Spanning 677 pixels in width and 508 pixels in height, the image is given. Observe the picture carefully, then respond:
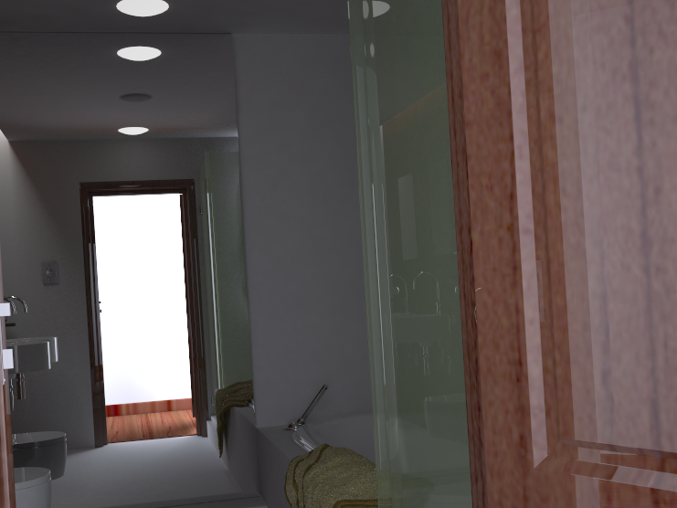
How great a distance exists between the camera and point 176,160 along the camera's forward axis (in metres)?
3.75

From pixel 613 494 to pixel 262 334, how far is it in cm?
289

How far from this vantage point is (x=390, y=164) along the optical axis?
1.97m

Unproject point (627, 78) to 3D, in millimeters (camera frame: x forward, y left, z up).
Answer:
(1015, -349, 212)

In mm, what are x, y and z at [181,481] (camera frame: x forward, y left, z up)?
(3666, 725, -1048)

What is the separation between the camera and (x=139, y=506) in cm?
361

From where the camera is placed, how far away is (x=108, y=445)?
359 centimetres

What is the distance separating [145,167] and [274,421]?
1.34 metres

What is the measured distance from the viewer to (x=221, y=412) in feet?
12.2

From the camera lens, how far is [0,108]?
11.7 ft

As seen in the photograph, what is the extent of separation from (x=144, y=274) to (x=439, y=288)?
2253mm

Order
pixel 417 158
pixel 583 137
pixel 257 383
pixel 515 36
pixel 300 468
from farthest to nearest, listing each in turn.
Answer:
pixel 257 383, pixel 300 468, pixel 417 158, pixel 515 36, pixel 583 137

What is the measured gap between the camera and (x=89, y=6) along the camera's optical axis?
337 cm

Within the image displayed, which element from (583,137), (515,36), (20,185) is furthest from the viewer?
(20,185)

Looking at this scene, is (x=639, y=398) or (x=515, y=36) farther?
(x=515, y=36)

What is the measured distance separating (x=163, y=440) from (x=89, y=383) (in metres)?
0.43

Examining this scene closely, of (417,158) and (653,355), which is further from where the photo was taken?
(417,158)

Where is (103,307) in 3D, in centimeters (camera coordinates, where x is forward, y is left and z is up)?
(362, 107, -24)

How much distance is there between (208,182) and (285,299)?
66cm

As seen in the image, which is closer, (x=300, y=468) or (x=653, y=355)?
(x=653, y=355)

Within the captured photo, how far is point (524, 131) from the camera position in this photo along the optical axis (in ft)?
3.71

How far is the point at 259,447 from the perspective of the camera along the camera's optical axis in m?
3.75

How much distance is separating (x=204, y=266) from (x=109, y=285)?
44 cm
